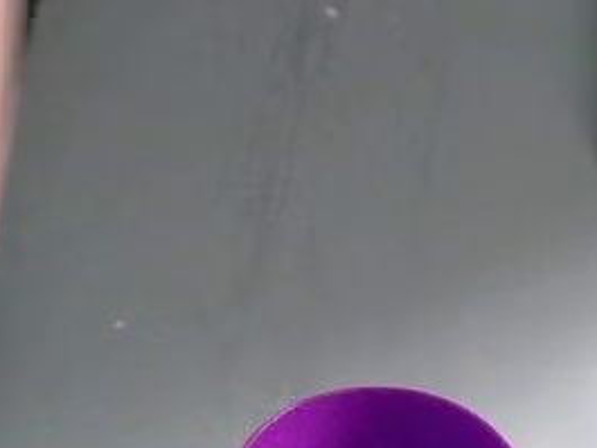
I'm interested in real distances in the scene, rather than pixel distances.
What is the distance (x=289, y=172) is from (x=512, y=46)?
0.254 m

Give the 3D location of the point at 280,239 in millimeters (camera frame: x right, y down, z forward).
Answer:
(-15, 14, 773)

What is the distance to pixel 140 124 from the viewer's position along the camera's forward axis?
788 mm

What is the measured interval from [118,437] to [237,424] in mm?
96

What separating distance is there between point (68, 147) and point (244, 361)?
0.242 m

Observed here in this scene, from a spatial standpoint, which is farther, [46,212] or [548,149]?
[548,149]

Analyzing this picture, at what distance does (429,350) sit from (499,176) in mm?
174

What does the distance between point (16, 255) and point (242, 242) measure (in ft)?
0.621

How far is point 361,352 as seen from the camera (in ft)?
2.476

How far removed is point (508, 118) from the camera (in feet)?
2.710

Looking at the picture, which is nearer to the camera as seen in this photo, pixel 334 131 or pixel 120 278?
pixel 120 278

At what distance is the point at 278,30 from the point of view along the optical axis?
82.4 cm

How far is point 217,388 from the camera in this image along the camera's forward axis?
2.415 feet

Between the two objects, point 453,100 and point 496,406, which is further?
point 453,100

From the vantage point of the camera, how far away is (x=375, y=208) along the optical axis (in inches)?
31.05

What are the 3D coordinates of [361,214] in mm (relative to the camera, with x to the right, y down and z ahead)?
(56, -8, 786)

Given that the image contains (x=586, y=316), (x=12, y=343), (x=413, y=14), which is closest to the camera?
(x=12, y=343)

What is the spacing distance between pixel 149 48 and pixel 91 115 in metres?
0.083

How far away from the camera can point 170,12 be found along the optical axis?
819mm

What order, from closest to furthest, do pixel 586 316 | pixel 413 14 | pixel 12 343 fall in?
pixel 12 343
pixel 586 316
pixel 413 14

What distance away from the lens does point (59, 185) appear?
0.768 m

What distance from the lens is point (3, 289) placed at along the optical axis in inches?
29.20

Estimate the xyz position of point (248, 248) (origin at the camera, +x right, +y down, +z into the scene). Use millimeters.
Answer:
(-43, 21, 769)
